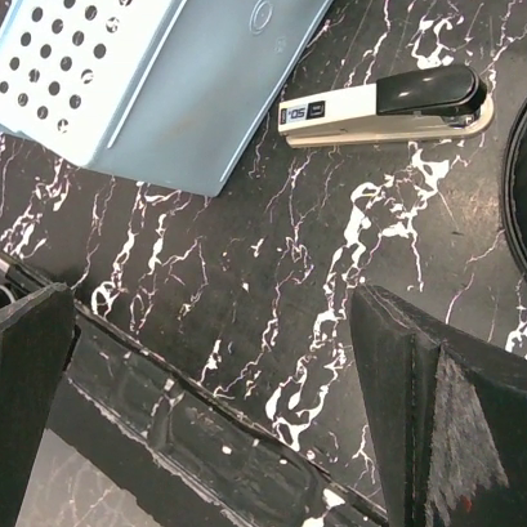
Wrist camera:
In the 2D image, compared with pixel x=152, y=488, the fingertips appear higher.
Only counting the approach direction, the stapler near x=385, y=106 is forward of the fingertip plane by 19.7 cm.
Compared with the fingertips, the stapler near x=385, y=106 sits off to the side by 11.0 cm right.
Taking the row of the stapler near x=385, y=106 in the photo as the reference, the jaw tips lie below it.
